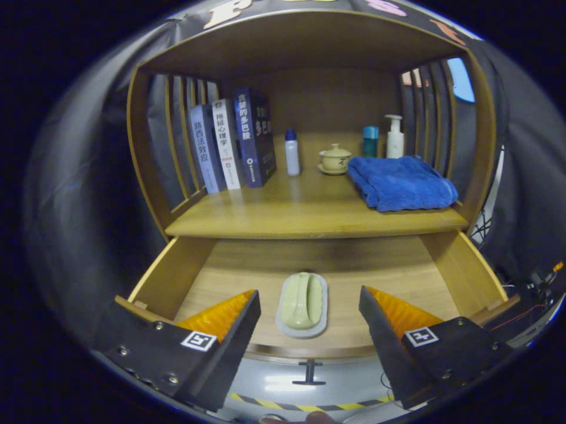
What distance separates the small white bottle @ 292,153 from the camera in millimeters? A rough figure will do. Just the number.
445
Where in the image do you see the folded blue towel, and how far from the camera (in millimeters)?
403,182, 259 millimetres
Point to the lidded cup, then give the depth in millimeters.
334,159, 427 millimetres
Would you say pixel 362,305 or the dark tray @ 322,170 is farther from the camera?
No dark tray in this image.
Is there a pump bottle in view?
Yes.
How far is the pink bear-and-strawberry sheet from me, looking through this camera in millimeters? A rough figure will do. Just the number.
Not in the image.
